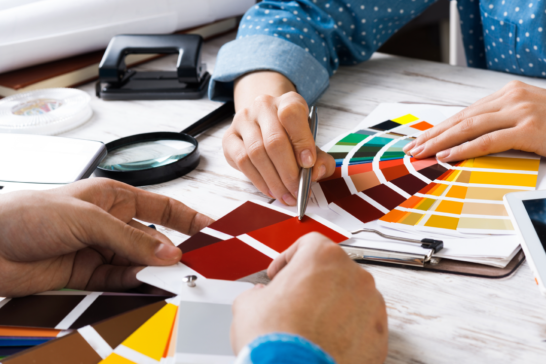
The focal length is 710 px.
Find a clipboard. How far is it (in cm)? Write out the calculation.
Position in the image: (428, 258)
Opposite edges: (340, 245), (515, 269)
Span in the image = sqrt((515 - 340)**2 + (269 - 245)**2) = 177 px
True span ~ 15.1 cm
Distance = focal length * true span / span in the image = 710 * 15.1 / 177 = 60.6 cm
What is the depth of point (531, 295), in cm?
56.9
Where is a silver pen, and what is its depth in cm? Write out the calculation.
Position in the image: (306, 171)
Opposite edges: (299, 219), (314, 107)
Span in the image = sqrt((314 - 299)**2 + (219 - 107)**2) = 113 px
True span ~ 11.0 cm
Distance = focal length * true span / span in the image = 710 * 11.0 / 113 = 69.1 cm
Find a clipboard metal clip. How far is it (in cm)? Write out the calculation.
Position in the image: (393, 254)
Opposite edges: (341, 247), (439, 250)
Span in the image = sqrt((439 - 341)**2 + (250 - 247)**2) = 98 px
True span ~ 8.5 cm
Distance = focal length * true span / span in the image = 710 * 8.5 / 98 = 61.6 cm
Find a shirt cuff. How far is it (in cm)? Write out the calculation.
Position in the image: (267, 60)
Opposite edges: (217, 63), (326, 70)
Span in the image = sqrt((326 - 217)**2 + (70 - 63)**2) = 109 px
True span ~ 14.5 cm
Distance = focal length * true span / span in the image = 710 * 14.5 / 109 = 94.4 cm
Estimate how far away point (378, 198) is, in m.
0.687
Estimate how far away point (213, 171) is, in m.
0.794
